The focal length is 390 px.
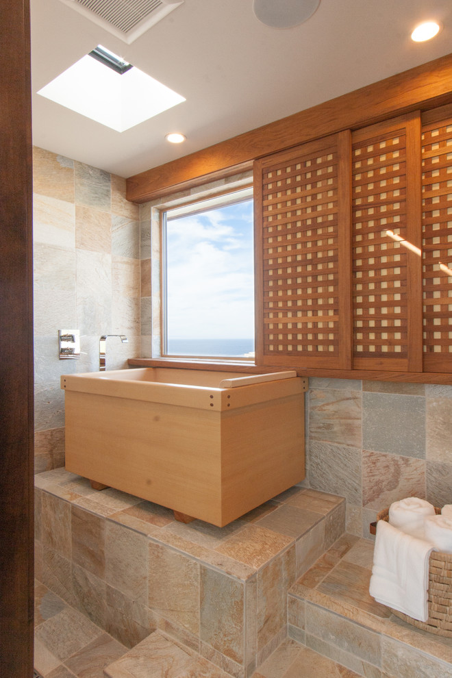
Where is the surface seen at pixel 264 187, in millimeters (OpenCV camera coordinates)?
(218, -855, 2219)

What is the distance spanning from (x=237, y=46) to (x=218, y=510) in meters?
1.82

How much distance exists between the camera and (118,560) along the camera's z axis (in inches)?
64.9

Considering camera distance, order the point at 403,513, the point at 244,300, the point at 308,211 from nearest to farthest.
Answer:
the point at 403,513
the point at 308,211
the point at 244,300

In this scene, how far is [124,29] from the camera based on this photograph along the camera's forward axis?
1509mm

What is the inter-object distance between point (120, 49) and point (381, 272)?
1.46 metres

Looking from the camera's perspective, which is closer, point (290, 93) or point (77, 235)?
point (290, 93)

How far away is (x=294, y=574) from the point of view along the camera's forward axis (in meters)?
1.51

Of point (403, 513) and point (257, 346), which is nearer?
point (403, 513)

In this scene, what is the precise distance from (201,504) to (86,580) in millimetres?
732

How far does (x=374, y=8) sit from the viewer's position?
1.38 m

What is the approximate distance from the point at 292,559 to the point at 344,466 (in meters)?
0.62

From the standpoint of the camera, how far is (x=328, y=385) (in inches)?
80.7

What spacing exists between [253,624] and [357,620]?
348mm

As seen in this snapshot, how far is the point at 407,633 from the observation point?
125 centimetres

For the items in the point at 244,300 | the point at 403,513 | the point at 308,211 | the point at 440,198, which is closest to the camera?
the point at 403,513

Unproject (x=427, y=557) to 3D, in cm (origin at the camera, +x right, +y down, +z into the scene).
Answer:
(63, 68, 123)

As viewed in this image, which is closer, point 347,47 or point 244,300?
point 347,47

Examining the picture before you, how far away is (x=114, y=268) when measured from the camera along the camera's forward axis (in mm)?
2875

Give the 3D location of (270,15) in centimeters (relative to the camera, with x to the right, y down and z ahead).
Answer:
(16, -115, 140)

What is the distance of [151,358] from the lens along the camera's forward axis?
299cm

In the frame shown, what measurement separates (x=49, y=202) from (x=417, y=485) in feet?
8.46

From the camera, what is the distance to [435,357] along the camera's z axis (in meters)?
1.69
